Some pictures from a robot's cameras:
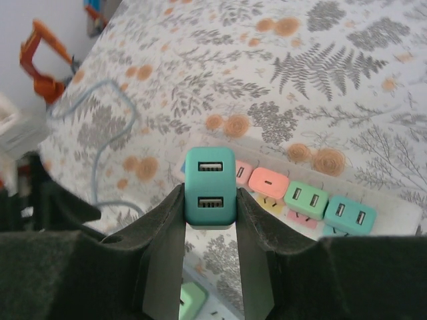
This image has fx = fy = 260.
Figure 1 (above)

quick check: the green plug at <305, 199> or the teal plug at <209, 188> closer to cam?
the teal plug

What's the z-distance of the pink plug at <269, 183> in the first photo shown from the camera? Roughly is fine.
29 cm

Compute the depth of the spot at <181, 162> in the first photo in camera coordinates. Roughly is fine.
43 cm

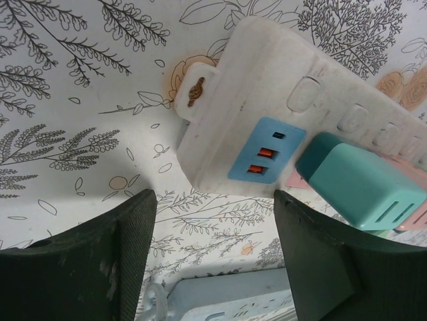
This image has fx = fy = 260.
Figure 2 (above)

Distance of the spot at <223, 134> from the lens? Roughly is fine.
11 cm

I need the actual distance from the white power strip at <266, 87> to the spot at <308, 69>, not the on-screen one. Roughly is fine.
2 cm

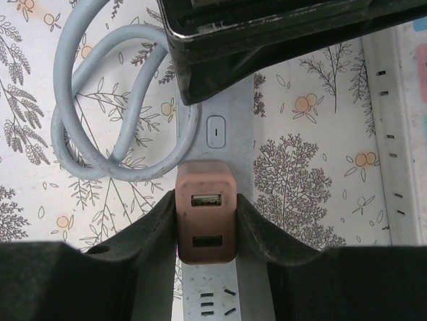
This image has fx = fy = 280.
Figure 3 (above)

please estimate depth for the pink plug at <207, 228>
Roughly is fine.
12 cm

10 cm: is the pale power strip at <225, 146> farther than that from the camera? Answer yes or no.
yes

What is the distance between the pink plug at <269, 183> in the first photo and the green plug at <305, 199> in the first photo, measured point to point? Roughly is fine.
4 cm

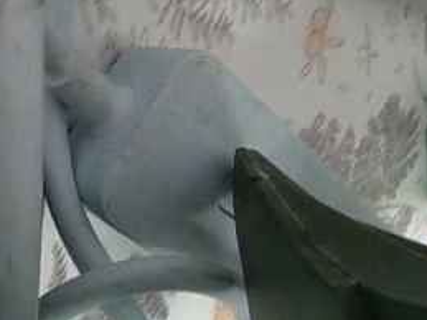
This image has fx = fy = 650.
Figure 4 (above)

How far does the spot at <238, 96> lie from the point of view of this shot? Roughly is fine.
15 cm

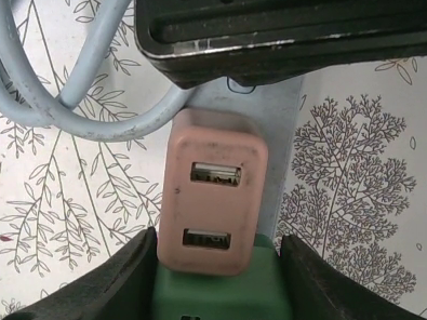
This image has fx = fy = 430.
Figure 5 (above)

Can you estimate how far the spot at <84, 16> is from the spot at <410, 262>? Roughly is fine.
18 cm

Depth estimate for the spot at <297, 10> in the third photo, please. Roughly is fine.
6 cm

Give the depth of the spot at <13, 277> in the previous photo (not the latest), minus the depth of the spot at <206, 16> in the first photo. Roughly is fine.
-44 cm

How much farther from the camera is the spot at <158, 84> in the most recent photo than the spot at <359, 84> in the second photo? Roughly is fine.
5 cm

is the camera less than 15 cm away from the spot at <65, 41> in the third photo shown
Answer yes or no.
yes

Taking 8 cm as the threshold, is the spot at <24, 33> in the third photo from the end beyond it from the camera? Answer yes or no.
yes

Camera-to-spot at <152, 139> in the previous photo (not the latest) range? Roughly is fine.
14 cm

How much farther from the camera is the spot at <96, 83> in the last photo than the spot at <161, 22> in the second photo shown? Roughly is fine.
7 cm

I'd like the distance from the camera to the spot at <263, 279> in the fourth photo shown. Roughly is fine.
11 cm

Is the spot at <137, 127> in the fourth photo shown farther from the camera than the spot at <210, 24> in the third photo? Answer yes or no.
yes

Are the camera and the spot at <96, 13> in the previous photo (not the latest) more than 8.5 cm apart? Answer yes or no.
yes

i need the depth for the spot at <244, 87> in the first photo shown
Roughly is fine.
43 cm

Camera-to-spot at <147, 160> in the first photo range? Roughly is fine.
47 cm

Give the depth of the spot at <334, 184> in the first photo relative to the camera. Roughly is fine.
30 cm

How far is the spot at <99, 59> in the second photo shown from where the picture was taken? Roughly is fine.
10 cm

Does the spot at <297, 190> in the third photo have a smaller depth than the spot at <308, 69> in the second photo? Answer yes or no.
no

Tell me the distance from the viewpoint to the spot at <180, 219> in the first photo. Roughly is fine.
9 cm

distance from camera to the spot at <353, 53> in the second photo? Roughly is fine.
15 cm

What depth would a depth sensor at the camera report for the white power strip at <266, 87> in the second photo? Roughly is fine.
10 cm

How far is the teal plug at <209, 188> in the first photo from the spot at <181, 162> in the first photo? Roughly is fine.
30 cm

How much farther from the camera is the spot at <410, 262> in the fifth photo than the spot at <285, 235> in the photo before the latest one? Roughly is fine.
10 cm

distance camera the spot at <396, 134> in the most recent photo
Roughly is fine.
18 cm

